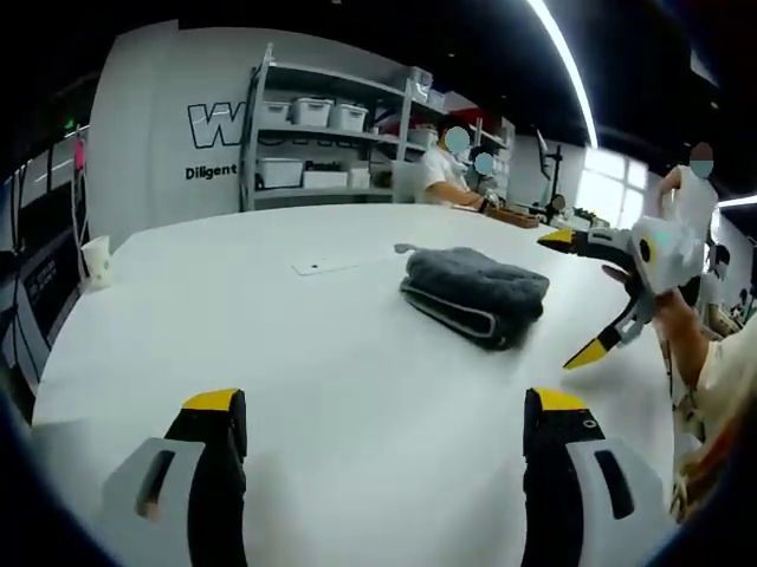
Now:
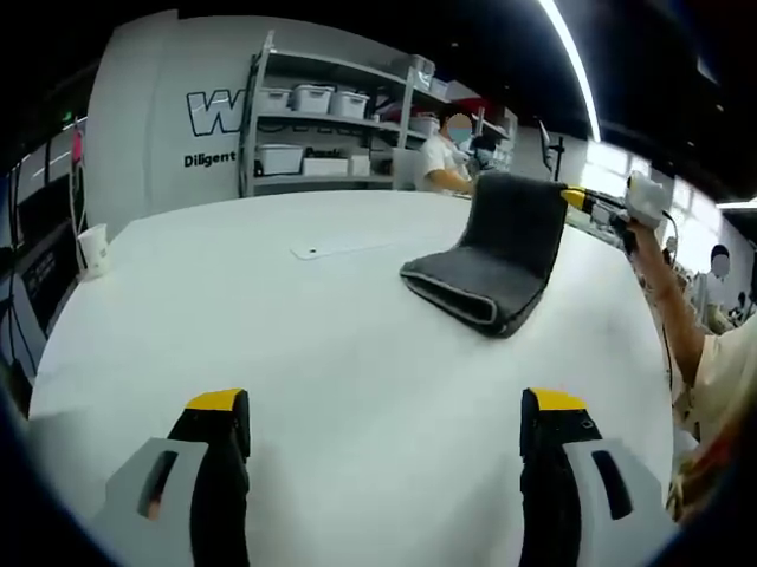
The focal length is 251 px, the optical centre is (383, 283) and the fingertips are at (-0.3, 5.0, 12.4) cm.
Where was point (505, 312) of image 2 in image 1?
[504, 325]
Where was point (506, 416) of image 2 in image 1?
[507, 425]
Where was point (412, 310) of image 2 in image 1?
[411, 324]
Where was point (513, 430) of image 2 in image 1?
[515, 436]
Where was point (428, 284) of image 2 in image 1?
[427, 298]
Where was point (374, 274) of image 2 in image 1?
[374, 290]
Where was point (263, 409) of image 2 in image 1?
[261, 422]
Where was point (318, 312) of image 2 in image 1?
[319, 327]
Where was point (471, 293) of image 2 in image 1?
[469, 307]
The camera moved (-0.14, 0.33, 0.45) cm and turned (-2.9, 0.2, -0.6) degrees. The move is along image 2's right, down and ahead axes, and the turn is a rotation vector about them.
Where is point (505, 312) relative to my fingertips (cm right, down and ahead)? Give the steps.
Match in image 1: (504, 325)
Lens distortion: small
With the camera's turn undone = (504, 325) rotated by (2.9, -0.2, 0.6) degrees = (502, 313)
Parallax in x = 502 - 505 = -3 px, too small to triangulate
Depth ≈ 25.1 cm
Right of the camera ≈ 13.4 cm
Down from the camera ≈ 3.2 cm
From the fingertips = (right, down, depth) - fingertips = (13.4, 3.2, 25.1) - (-0.3, 5.0, 12.4) = (13.7, -1.8, 12.7) cm
If I closed now, would that point be between the fingertips? no
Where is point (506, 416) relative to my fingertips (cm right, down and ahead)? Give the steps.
Match in image 1: (507, 425)
Lens distortion: too large to triangulate
Depth ≈ 16.2 cm
Right of the camera ≈ 9.8 cm
Down from the camera ≈ 10.7 cm
From the fingertips = (right, down, depth) - fingertips = (9.8, 10.7, 16.2) - (-0.3, 5.0, 12.4) = (10.1, 5.7, 3.8) cm
If I closed now, would that point be between the fingertips? no
